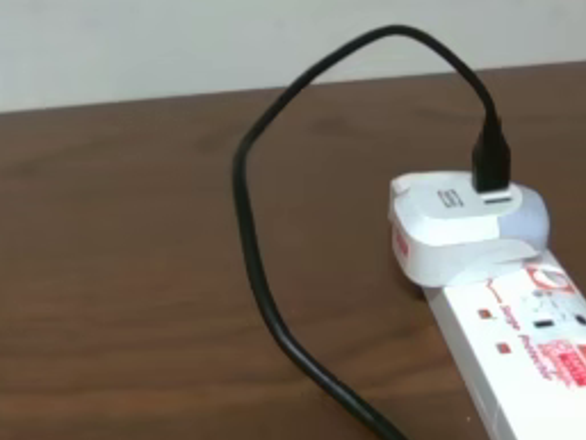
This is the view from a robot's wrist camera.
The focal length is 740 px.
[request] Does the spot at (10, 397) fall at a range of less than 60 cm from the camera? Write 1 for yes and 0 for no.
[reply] 1
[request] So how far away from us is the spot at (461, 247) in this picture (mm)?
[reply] 340 mm
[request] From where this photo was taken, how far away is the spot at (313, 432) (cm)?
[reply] 30.8 cm
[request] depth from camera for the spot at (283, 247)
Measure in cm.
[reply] 42.0 cm
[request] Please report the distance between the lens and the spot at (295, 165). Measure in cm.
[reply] 49.9 cm
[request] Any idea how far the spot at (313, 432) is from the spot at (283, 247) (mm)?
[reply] 134 mm
